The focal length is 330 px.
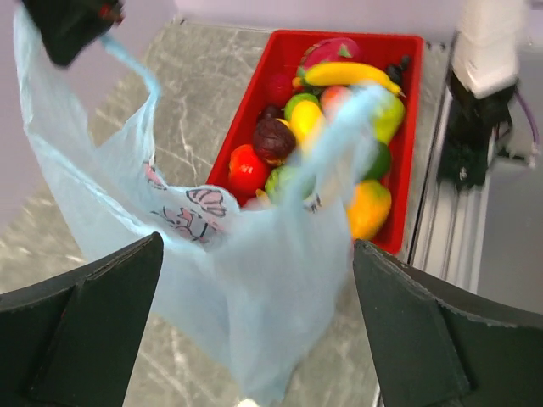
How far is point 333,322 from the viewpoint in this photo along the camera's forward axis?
1.515 ft

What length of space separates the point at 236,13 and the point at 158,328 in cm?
77.6

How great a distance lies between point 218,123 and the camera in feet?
2.213

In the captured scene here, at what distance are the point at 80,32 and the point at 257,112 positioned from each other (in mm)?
355

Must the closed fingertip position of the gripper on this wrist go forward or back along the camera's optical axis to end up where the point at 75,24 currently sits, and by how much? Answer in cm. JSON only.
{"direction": "forward", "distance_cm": 13.0}

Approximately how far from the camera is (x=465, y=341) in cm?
6.4

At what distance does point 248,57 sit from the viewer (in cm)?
76.2

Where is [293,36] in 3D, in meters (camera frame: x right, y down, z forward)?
(0.045, -0.335, 0.653)

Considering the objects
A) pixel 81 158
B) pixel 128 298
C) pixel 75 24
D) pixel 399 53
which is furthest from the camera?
pixel 399 53

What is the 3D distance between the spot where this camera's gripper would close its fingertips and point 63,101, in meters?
0.266

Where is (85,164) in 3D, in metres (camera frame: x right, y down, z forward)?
(-0.179, -0.040, 0.319)

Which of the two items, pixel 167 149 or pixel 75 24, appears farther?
pixel 167 149

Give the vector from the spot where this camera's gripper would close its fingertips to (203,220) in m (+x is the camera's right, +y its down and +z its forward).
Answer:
(-0.066, -0.002, 0.208)

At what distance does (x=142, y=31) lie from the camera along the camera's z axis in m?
0.825

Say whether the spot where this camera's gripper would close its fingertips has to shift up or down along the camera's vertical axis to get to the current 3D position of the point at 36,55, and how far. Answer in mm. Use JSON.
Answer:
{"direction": "up", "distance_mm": 144}

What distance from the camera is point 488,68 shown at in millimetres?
403

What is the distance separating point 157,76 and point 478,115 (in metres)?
0.663

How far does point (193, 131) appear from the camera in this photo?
2.213 ft

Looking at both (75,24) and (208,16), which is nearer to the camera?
(75,24)

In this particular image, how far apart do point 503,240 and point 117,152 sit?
0.530m

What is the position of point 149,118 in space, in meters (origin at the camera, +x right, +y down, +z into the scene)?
(-0.127, -0.092, 0.349)

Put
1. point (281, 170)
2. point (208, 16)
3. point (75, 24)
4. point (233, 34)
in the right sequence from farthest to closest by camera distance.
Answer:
point (208, 16) > point (233, 34) > point (281, 170) > point (75, 24)

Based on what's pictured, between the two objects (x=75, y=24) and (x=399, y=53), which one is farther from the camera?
(x=399, y=53)

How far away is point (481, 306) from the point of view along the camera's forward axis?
3.05 inches

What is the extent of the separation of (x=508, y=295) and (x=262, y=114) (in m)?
0.471

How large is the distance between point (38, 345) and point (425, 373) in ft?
0.294

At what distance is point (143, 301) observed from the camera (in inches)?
5.06
